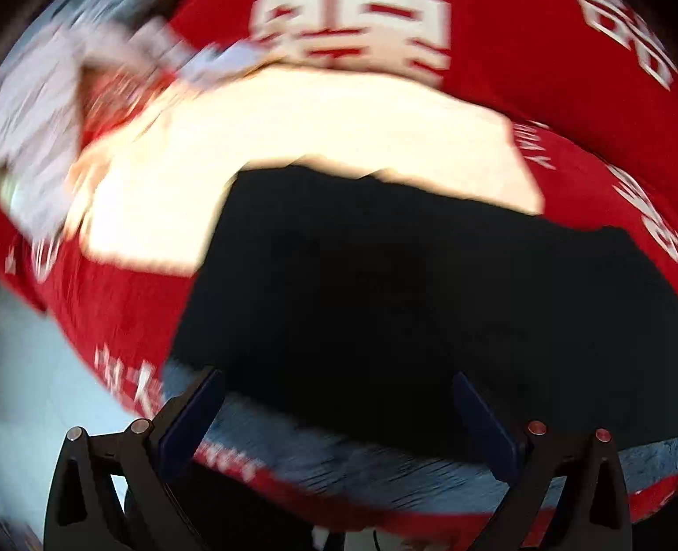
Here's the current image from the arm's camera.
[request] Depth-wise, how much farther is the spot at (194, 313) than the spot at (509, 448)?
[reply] 9.4 centimeters
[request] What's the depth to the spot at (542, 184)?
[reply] 21.3 centimeters
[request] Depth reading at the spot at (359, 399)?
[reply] 12.6 centimeters
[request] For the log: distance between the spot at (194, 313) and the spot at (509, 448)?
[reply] 17.0 centimeters
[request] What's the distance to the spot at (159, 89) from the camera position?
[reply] 29.1 centimeters
